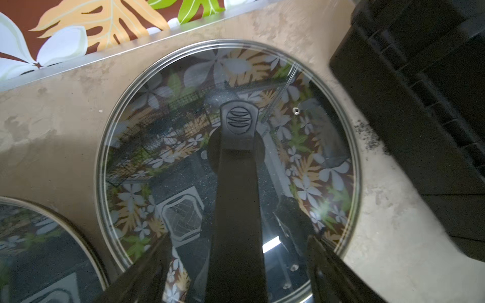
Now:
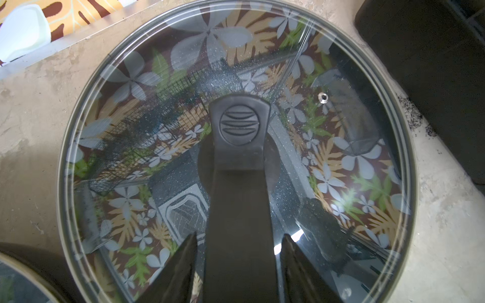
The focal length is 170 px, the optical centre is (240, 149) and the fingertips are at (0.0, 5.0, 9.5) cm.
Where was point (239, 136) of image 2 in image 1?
[238, 127]
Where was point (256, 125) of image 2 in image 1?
[249, 120]
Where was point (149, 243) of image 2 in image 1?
[147, 234]
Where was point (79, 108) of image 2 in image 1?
[118, 106]
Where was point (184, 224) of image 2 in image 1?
[177, 220]
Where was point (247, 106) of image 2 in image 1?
[244, 108]
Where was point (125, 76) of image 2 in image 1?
[145, 88]
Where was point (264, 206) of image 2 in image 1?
[252, 173]
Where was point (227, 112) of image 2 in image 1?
[231, 111]
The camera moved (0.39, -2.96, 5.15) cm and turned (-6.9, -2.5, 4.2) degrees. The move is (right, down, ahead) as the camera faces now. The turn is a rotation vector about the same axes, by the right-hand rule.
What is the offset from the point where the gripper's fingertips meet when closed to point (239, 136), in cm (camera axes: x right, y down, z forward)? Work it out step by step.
Same point in image 1: (238, 127)
Lens distortion: small
With the camera's turn undone = (238, 127) rotated by (6.9, 2.5, -4.2) degrees = (243, 106)
Disparity in y = 106 - 136 = -30 px
Pixels from centre = 106 - 149 = -43 px
Depth = (focal length · move down - pixels from centre · move ahead) / disparity = (170 · (-2.96) - (-43) · 5.15) / (-30) = (-503.2 - (-221.45)) / (-30) = -281.75 / (-30) = 9.4 cm
Right of the camera = (x - centre x) · depth / focal length = (239 - 240) · 9.4 / 170 = -0.1 cm
Down from the camera = (y - centre y) · depth / focal length = (136 - 149) · 9.4 / 170 = -0.7 cm
Offset = (right, down, depth) - fingertips = (-0.1, -0.7, 9.4) - (0.0, 5.0, 9.5) = (-0.1, -5.7, -0.1) cm
Would closing now pinch that exact spot? no
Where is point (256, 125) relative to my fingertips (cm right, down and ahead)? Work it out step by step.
Same point in image 1: (249, 120)
Lens distortion: small, but non-square pixels can throw off triangulation
Depth ≈ 9.9 cm
Right of the camera = (x - centre x) · depth / focal length = (256 - 240) · 9.9 / 170 = 0.9 cm
Down from the camera = (y - centre y) · depth / focal length = (125 - 149) · 9.9 / 170 = -1.4 cm
Offset = (right, down, depth) - fingertips = (0.9, -1.4, 9.9) - (0.0, 5.0, 9.5) = (0.9, -6.4, 0.4) cm
Would closing now pinch that exact spot? no
